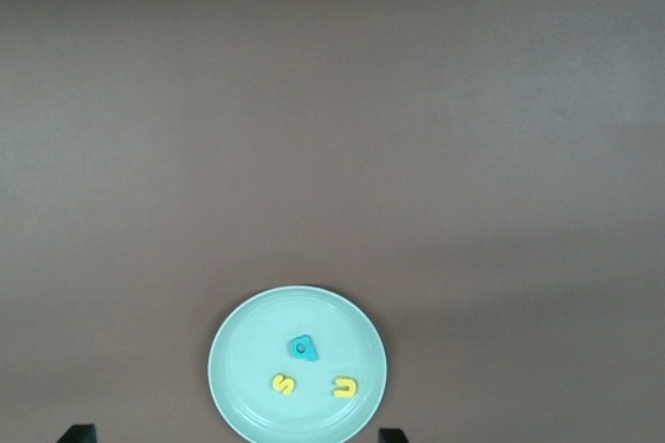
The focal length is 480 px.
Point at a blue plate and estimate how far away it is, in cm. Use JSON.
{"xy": [296, 373], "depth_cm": 55.1}
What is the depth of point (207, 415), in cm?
56.8
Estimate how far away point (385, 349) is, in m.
0.546
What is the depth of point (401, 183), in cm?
51.3
